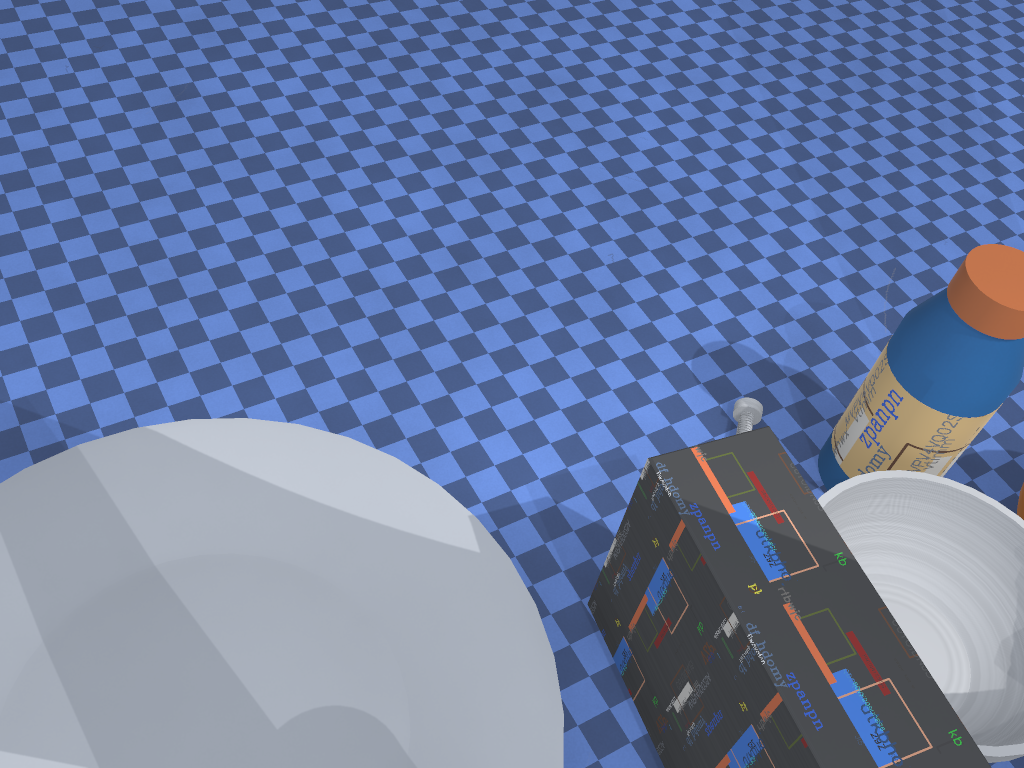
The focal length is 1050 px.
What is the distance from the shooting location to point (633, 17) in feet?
2.00

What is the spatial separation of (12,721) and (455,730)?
0.13 m

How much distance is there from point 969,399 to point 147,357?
0.981 ft

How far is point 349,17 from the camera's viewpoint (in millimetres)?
569

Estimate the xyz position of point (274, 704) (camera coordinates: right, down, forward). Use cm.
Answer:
(-7.3, 9.9, 32.4)

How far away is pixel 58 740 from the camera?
1.013 feet

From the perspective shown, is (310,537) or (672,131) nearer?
(310,537)

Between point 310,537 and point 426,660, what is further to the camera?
point 310,537

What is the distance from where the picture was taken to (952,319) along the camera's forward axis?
340mm

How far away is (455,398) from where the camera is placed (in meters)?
0.41

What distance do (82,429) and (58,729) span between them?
0.11 m

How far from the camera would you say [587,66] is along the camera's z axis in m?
0.57

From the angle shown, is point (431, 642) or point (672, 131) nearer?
point (431, 642)

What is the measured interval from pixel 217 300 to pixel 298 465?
100mm

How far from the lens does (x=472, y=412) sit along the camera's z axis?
411 mm

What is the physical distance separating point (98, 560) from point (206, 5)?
0.34 m

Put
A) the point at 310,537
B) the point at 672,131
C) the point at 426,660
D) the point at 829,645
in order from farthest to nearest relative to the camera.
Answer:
the point at 672,131 → the point at 310,537 → the point at 426,660 → the point at 829,645

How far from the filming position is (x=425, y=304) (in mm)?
444

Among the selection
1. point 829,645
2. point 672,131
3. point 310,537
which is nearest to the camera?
point 829,645

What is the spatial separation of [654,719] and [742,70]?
0.39 m

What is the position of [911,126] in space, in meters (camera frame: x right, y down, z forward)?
(0.220, -0.142, 0.577)

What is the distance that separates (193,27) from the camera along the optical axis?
544mm

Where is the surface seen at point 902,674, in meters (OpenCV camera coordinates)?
(0.098, 0.073, 0.263)
